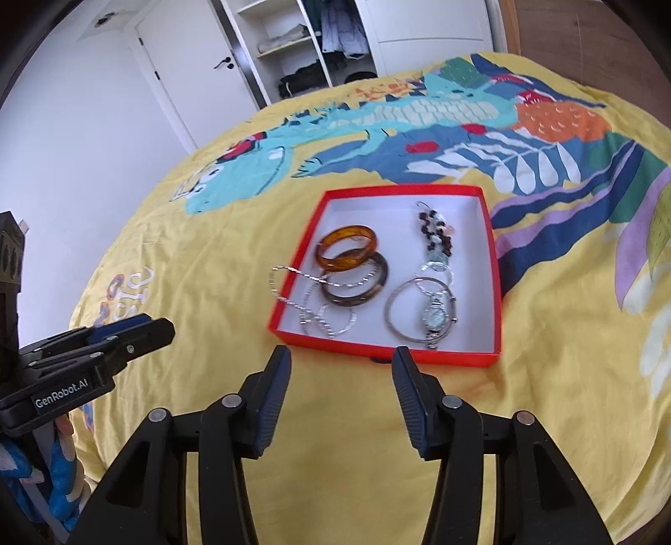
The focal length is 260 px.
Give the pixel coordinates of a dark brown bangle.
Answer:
[357,299]

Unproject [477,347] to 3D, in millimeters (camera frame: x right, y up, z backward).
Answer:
(118, -53, -198)

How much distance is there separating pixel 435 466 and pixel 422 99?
796 mm

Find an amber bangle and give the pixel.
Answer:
[348,258]

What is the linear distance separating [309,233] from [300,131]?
0.510m

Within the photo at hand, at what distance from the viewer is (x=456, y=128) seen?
1.362 ft

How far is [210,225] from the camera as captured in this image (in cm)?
45.1

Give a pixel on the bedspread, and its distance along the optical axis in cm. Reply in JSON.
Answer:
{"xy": [189, 260], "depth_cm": 41.1}

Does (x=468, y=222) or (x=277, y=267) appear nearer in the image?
(x=468, y=222)

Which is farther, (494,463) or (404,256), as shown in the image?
(404,256)

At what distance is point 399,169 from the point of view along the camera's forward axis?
376 millimetres

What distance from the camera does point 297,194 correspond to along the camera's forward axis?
1.354 feet

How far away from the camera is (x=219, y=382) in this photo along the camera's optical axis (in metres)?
0.249

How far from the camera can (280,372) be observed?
0.318 feet

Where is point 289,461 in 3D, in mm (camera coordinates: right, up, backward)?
(-45, -152, -183)

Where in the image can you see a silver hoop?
(392, 319)

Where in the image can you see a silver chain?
(295, 305)

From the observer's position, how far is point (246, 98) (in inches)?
58.50

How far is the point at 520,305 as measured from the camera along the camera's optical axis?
0.194 meters

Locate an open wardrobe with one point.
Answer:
(302, 46)

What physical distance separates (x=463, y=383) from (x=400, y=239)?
0.177 metres

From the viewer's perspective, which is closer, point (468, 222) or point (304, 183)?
point (468, 222)

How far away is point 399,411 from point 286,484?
0.117 meters
